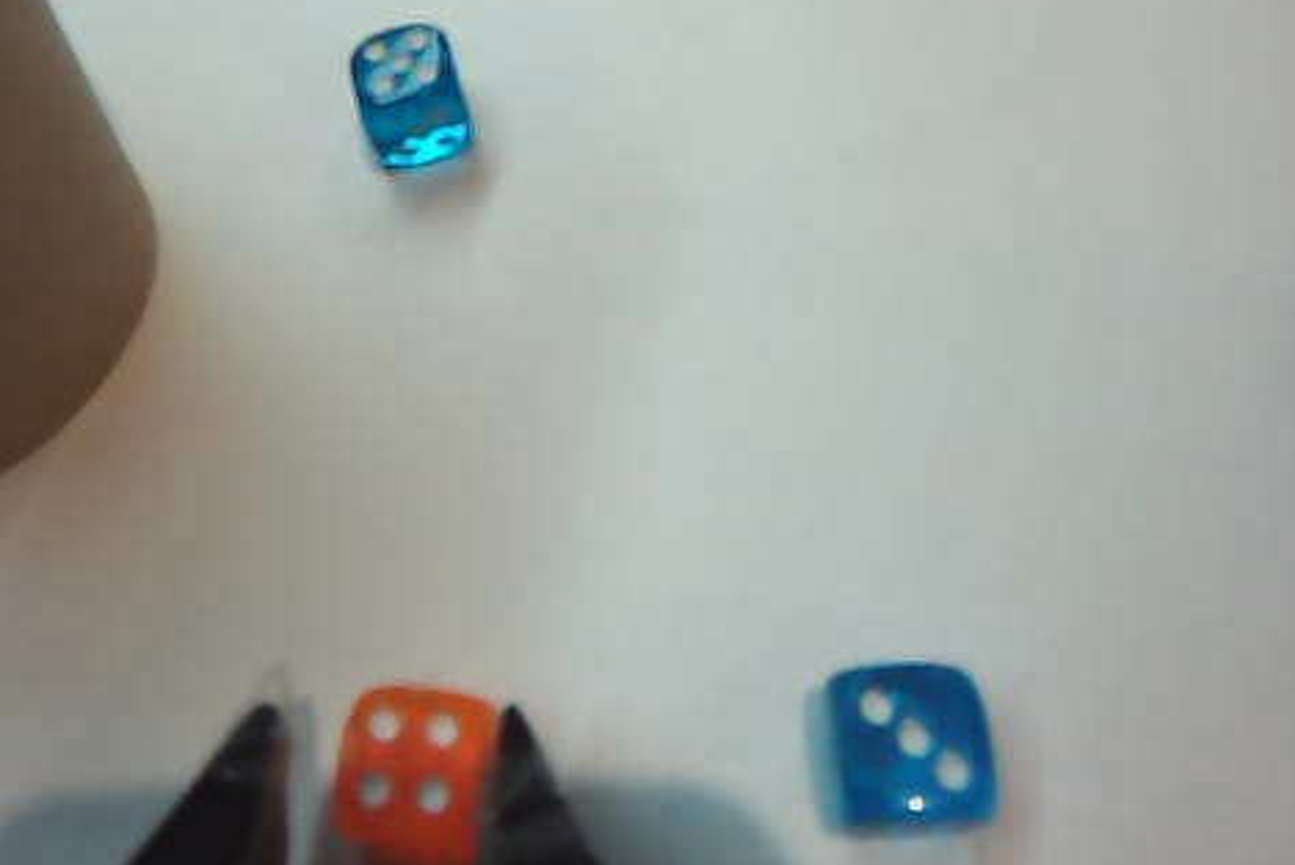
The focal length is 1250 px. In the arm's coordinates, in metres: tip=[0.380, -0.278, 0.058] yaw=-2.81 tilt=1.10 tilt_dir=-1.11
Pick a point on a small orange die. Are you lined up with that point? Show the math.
Small orange die: at (412, 769)
Spot straight below the gripper: (407, 773)
Offset right in the picture ~ 0.000 m
Offset up in the picture ~ 0.000 m
Picture right, in the arm's axes = (cos(yaw), sin(yaw)) = (cos(-2.81), sin(-2.81)) = (-0.946, -0.326)
Picture up, in the arm's axes = (-sin(yaw), cos(yaw)) = (0.326, -0.946)
Move = offset right * picture right + offset up * picture up = 0.000 * (-0.946, -0.326) + 0.000 * (0.326, -0.946) = (0.000, 0.000) m
Target = tip + move = (0.380, -0.278) + (0.000, 0.000) = (0.380, -0.278) m
Distance to move = sqrt(0.000**2 + 0.000**2) = 0.000 m
Lined up (within 0.02 m)? 0.000 < 0.02, so yes
